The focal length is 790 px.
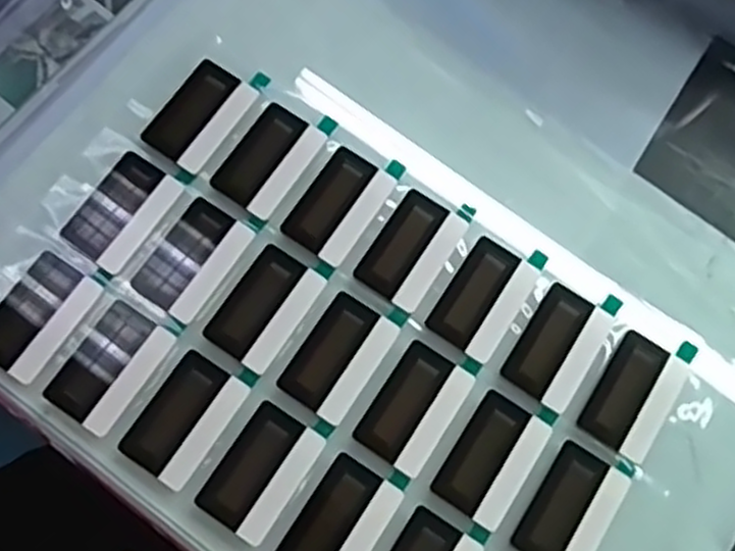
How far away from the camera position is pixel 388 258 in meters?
0.372

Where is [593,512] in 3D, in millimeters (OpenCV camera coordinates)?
(99, 104, 344)

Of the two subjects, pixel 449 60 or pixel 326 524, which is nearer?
pixel 326 524

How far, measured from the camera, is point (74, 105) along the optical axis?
15.17 inches

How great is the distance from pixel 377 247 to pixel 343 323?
4.1 centimetres

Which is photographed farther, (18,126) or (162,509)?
(18,126)

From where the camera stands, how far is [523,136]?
1.344 ft

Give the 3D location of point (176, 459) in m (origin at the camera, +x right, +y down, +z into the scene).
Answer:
(-0.083, 0.080, 0.338)

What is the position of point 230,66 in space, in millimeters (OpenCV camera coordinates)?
(-68, -104, 394)

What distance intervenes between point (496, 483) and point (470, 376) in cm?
4.9

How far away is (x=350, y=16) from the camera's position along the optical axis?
41.1 centimetres

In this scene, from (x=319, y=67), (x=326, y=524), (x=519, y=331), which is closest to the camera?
(x=326, y=524)

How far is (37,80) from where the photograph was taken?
0.389m

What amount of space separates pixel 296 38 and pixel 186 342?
0.543 feet

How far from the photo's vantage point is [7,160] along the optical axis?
1.229ft

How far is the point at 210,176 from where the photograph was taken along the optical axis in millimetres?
378

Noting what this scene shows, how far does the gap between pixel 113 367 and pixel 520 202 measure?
0.212 meters

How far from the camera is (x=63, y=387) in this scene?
0.342m

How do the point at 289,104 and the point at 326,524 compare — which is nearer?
the point at 326,524

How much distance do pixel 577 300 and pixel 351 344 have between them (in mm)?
110

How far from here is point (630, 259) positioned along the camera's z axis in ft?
1.279

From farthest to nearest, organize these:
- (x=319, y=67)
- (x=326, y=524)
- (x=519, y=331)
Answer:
1. (x=319, y=67)
2. (x=519, y=331)
3. (x=326, y=524)

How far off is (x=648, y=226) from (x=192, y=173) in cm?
22.7
